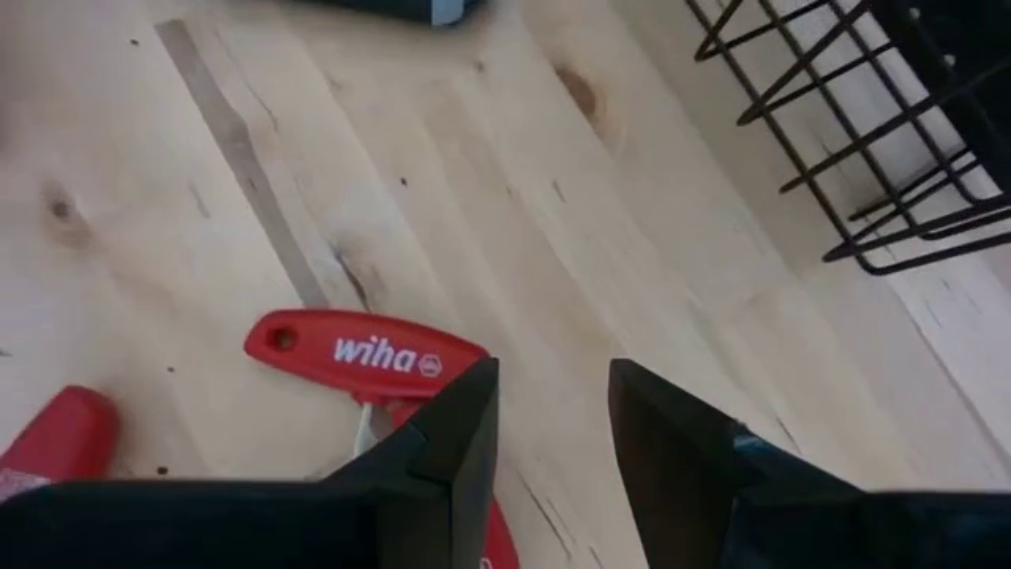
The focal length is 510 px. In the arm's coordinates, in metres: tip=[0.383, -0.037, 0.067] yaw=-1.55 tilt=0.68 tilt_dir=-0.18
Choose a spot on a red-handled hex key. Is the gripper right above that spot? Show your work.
Red-handled hex key: at (367, 356)
Going straight down, the gripper lands at: (506, 402)
Gap right in the image ≈ -0.046 m
Gap up in the image ≈ 0.011 m
Image right, in the arm's axes = (cos(yaw), sin(yaw)) = (cos(-1.55), sin(-1.55)) = (0.021, -1.000)
Image up, in the arm's axes = (-sin(yaw), cos(yaw)) = (1.000, 0.021)
Move = gap right × image right + gap up × image up = -0.046 × (0.021, -1.000) + 0.011 × (1.000, 0.021) = (0.010, 0.046) m
Goal = tip + move = (0.383, -0.037) + (0.010, 0.046) = (0.393, 0.009) m
Distance to move = √(0.010² + 0.046²) = 0.047 m
Lined up (within 0.02 m)? 0.047 ≥ 0.02, so no
